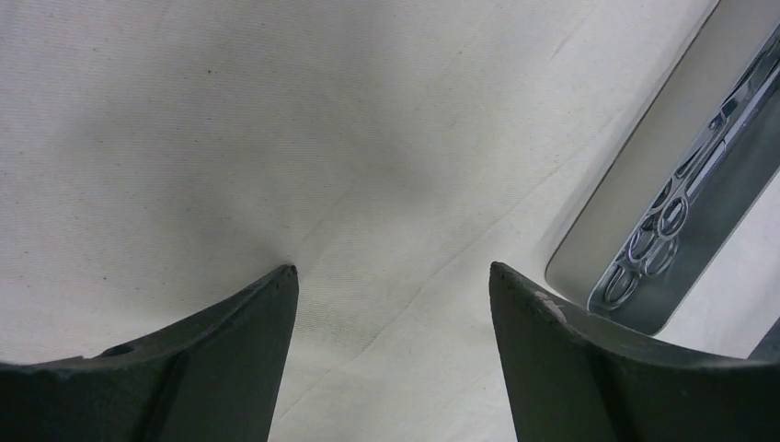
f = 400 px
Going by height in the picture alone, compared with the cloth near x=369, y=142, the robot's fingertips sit lower.
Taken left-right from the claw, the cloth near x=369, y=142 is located 7 millimeters to the left.
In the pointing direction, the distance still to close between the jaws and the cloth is 31 millimeters.
